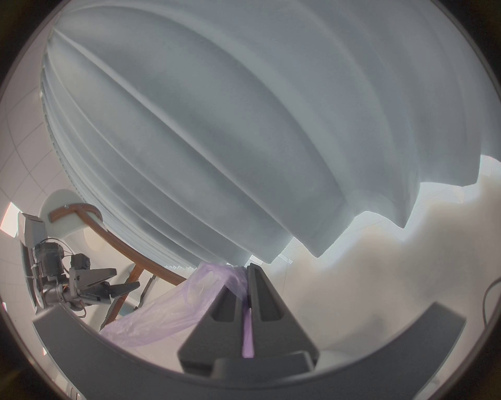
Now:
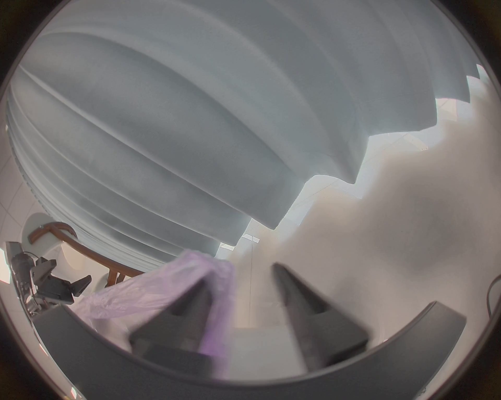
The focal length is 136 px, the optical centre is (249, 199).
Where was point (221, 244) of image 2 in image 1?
[252, 257]
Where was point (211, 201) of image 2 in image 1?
[259, 217]
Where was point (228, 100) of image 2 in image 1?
[311, 126]
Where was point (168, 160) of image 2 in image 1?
[243, 177]
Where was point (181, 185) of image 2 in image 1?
[233, 196]
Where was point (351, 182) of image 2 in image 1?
[400, 226]
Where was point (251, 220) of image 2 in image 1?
[290, 241]
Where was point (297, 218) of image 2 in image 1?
[342, 250]
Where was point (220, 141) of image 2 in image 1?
[296, 166]
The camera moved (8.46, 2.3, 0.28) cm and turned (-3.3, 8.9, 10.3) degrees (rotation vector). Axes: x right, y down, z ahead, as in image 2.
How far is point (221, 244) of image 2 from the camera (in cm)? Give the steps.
Same point in image 1: (252, 257)
Lens distortion: small
With the camera's turn undone = (252, 257) rotated by (3.3, -8.9, -10.3) degrees = (241, 249)
Parallax in x = 241 − 221 = 20 px
Pixels from centre = 241 − 249 = -8 px
Depth = (focal length × move right − pixels from centre × move ahead) / parallax = (136 × 8.46 − (-8) × 0.28) / 20 = (1150.56 − (-2.24)) / 20 = 1152.8 / 20 = 57.6 cm
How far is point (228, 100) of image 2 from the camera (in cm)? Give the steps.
Same point in image 1: (311, 126)
Lens distortion: too large to triangulate
Depth by eye ≈ 20.3 cm
